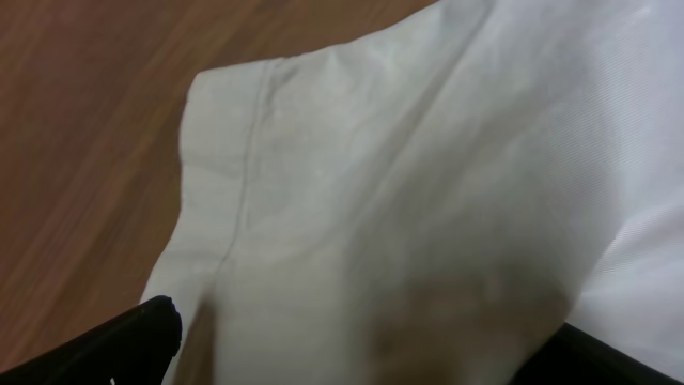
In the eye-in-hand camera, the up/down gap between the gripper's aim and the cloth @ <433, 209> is 1.8cm up.
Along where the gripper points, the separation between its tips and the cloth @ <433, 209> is 2.9cm.
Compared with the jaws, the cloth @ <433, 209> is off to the right.
